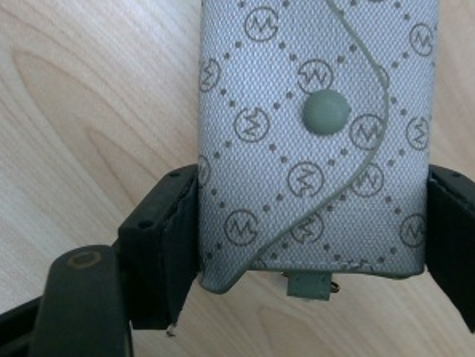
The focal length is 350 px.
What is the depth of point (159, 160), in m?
0.148
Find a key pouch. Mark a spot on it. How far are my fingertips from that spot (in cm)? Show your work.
Where the fingertips would meet: pixel (308, 184), depth ≈ 11.2 cm
Key pouch: pixel (319, 125), depth ≈ 8.0 cm
Ahead = object depth − fingertip depth = 8.0 − 11.2 = -3.2 cm
Right of the fingertips ≈ 0.0 cm
Down from the fingertips ≈ -1.5 cm
Straight-line distance = √(ahead² + right² + down²) = √((-3.2)² + 0.0² + (-1.5)²) = 3.5 cm
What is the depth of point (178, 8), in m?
0.148
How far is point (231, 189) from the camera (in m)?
0.083
